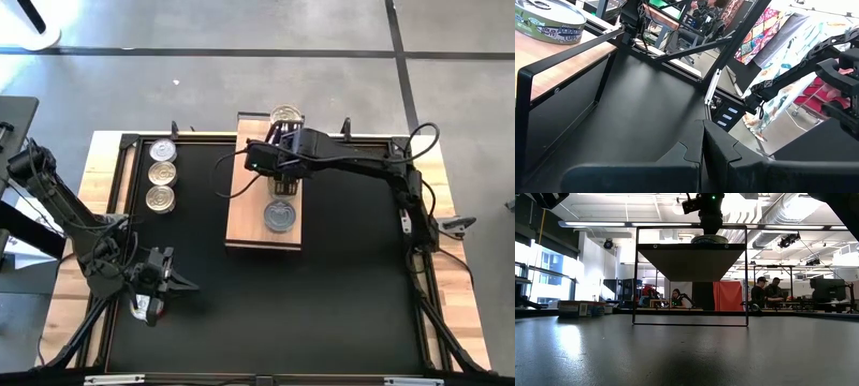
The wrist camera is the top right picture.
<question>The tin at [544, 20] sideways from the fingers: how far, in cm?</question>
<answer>18.8 cm to the left.</answer>
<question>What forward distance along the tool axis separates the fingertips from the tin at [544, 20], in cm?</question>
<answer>13.7 cm.</answer>
